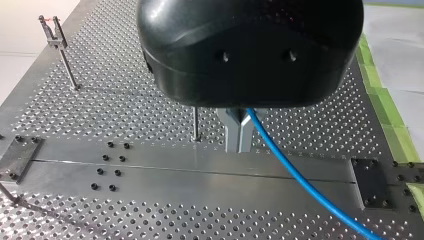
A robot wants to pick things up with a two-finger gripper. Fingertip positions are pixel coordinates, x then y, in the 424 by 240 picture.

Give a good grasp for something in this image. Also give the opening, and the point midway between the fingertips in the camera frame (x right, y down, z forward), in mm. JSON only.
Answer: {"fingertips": [[292, 206], [315, 187]], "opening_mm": 30, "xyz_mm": [78, 59, 265]}

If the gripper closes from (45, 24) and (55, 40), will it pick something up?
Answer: Yes

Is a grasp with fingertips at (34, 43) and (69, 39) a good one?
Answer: No

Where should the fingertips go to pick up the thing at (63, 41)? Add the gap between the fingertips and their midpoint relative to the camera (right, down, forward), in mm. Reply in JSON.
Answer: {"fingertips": [[36, 27], [69, 36]], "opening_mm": 78, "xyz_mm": [-307, -184, 577]}

